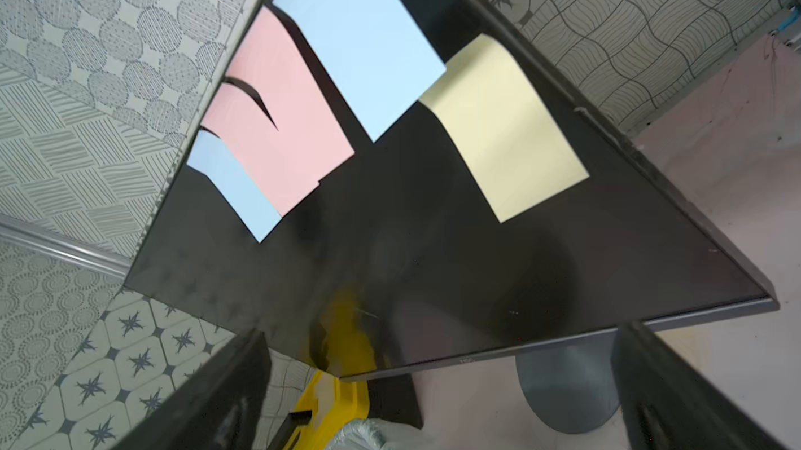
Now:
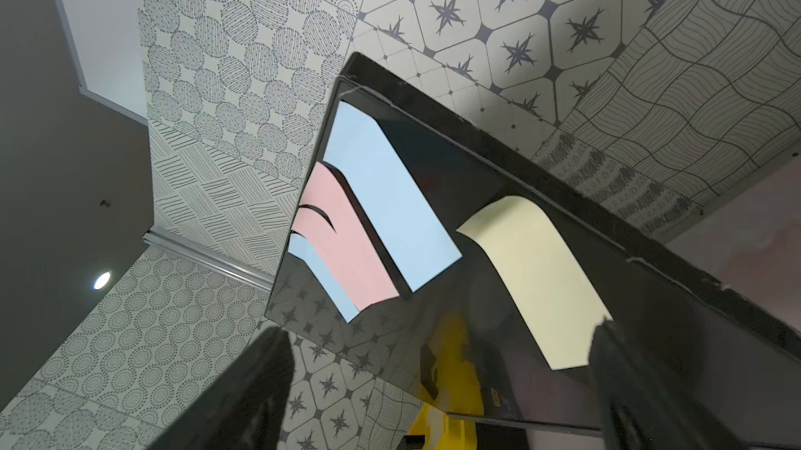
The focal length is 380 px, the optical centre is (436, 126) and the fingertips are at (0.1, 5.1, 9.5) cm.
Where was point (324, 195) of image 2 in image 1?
[261, 60]
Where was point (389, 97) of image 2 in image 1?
out of view
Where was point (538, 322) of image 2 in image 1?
[493, 179]
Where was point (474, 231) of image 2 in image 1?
[437, 93]
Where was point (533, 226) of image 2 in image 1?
[502, 73]
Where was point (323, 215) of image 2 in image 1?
[251, 93]
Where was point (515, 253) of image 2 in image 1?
[478, 113]
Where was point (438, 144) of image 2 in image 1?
out of view
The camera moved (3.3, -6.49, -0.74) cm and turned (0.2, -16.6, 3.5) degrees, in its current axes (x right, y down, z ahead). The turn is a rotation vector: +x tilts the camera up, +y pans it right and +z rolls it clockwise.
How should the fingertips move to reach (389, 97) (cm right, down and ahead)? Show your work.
Match in image 1: out of view, so can't triangulate
Estimated depth ≈ 14.8 cm
Right of the camera = (x - centre x) × depth / focal length = (389 - 436) × 14.8 / 380 = -1.8 cm
Down from the camera = (y - centre y) × depth / focal length = (97 - 126) × 14.8 / 380 = -1.1 cm
From the fingertips = (right, down, depth) - fingertips = (-1.8, -1.1, 14.8) - (0.1, 5.1, 9.5) = (-1.9, -6.2, 5.3) cm
Is that point where the fingertips would close? no
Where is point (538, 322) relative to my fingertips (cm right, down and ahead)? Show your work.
Match in image 1: (493, 179)
Lens distortion: small
With the camera's turn undone = (493, 179) rotated by (-0.2, 16.6, -3.5) degrees = (618, 178)
Shift in y = 178 - 322 = -144 px
Pixels from centre = 178 - 126 = 52 px
Depth = (focal length × move down - pixels from centre × move ahead) / shift = (380 × (-6.49) - 52 × (-0.74)) / (-144) = (-2466.2 - (-38.48)) / (-144) = -2427.72 / (-144) = 16.9 cm
Right of the camera ≈ 4.6 cm
Down from the camera ≈ 8.2 cm
From the fingertips = (right, down, depth) - fingertips = (4.6, 8.2, 16.9) - (0.1, 5.1, 9.5) = (4.5, 3.1, 7.4) cm
Is that point where the fingertips would close? no
